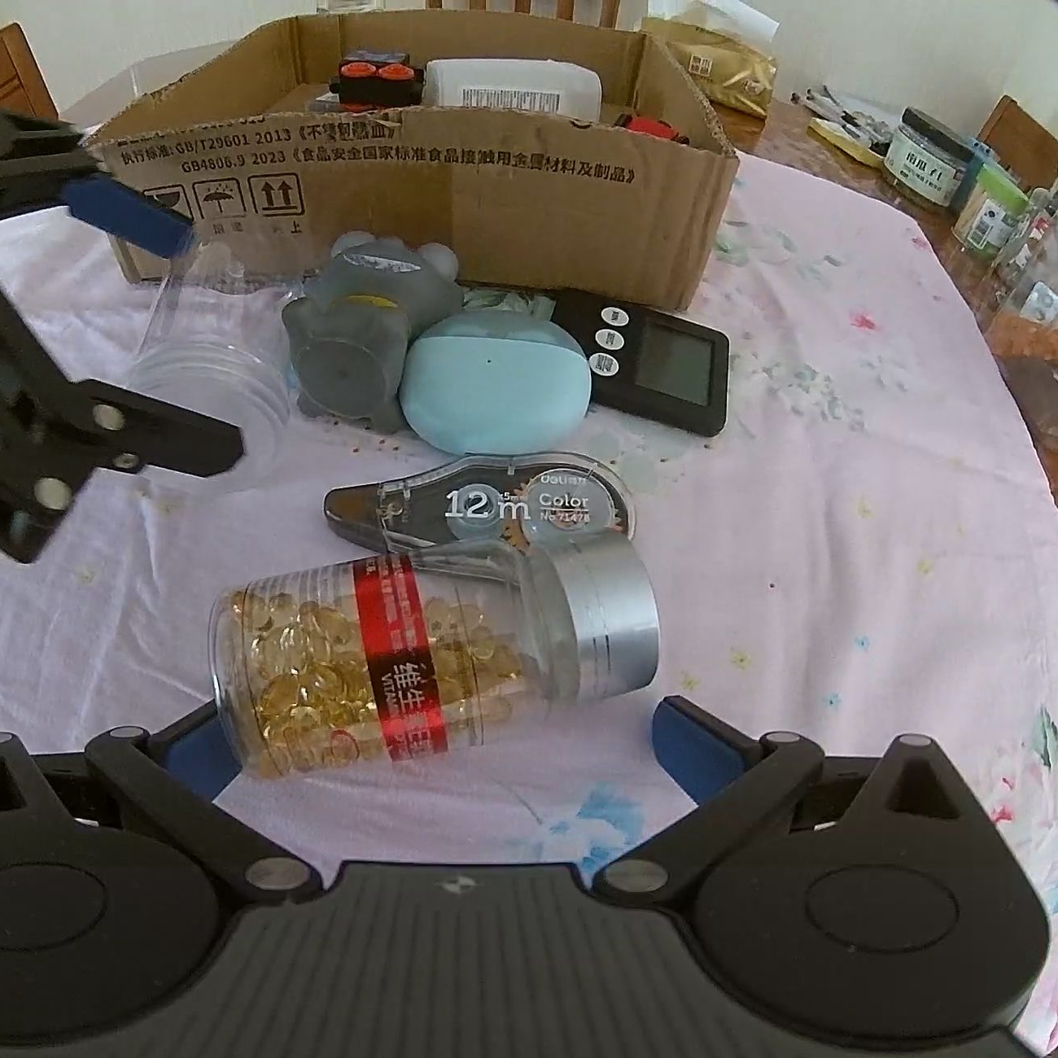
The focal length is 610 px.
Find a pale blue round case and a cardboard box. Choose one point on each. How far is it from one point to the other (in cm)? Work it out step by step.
Pale blue round case: at (489, 380), depth ≈ 17.1 cm
Cardboard box: at (535, 200), depth ≈ 18.3 cm
Difference across the image ≈ 7.4 cm
Depth difference = 18.3 − 17.1 = 1.2 cm
Distance = √(difference across the image² + depth difference²) = √(7.4² + 1.2²) = 7.5 cm
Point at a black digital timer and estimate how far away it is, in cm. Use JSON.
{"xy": [657, 365], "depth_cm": 19.9}
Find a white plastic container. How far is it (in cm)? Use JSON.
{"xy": [544, 86], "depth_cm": 23.2}
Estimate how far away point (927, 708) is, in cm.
14.8
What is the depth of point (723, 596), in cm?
16.6
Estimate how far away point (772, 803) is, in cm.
6.8
